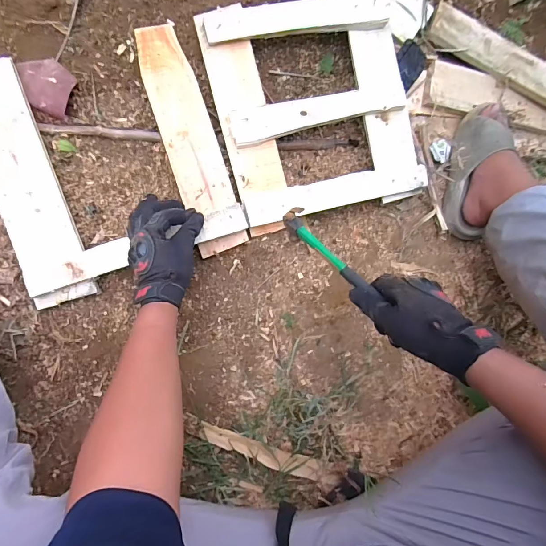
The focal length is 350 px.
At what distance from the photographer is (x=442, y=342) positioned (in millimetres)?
363

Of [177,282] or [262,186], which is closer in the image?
[177,282]

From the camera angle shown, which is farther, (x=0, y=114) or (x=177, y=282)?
(x=0, y=114)

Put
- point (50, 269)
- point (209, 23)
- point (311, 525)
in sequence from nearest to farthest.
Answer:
point (311, 525), point (50, 269), point (209, 23)

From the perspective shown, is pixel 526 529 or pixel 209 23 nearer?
pixel 526 529

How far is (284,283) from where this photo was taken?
0.62m

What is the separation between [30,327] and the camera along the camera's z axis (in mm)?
526

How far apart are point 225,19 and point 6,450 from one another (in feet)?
2.26

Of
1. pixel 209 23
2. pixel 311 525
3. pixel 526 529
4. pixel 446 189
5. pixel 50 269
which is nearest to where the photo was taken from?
pixel 526 529

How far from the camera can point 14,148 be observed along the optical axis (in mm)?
531

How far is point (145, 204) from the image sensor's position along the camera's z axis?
519mm

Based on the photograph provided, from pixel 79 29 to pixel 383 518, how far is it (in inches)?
33.22

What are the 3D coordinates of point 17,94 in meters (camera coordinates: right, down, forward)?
(-0.405, -0.283, 0.539)

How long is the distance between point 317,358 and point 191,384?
0.676 feet

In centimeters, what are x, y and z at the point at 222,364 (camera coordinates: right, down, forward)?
(-8.2, 14.7, 56.5)

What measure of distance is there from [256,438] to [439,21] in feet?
2.91

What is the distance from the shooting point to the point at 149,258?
467mm

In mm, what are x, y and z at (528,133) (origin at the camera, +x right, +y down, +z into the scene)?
(595, -325, 816)

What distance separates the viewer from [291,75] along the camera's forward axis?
67.7 cm

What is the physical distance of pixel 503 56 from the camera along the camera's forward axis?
0.76m

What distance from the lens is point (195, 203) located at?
0.59 m

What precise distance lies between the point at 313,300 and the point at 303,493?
296 millimetres

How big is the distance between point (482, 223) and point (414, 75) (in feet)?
1.07
